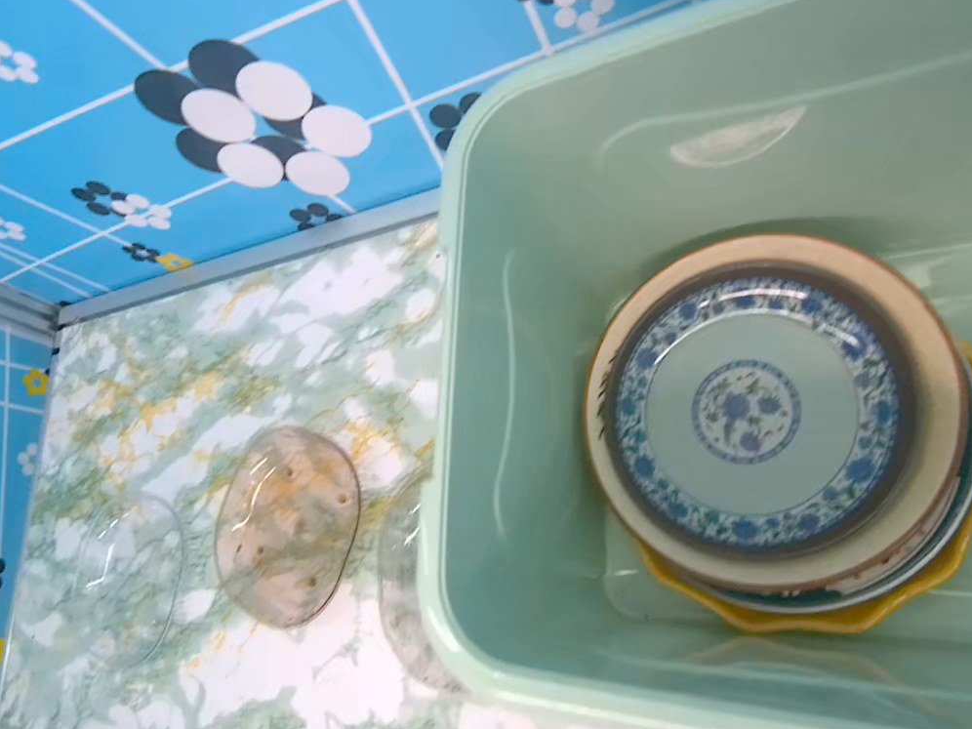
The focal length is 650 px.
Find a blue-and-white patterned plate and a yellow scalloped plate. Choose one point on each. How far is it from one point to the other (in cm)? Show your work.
Blue-and-white patterned plate: at (756, 387), depth ~ 34.8 cm
Yellow scalloped plate: at (854, 619), depth ~ 32.4 cm
Offset across the image ~ 11.4 cm
Depth offset = 34.8 - 32.4 = 2.4 cm
Total distance = sqrt(offset across the image**2 + depth offset**2) = sqrt(11.4**2 + 2.4**2) = 11.6 cm
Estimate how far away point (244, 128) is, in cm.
50.2
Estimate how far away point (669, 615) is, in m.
0.378
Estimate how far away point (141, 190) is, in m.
0.568
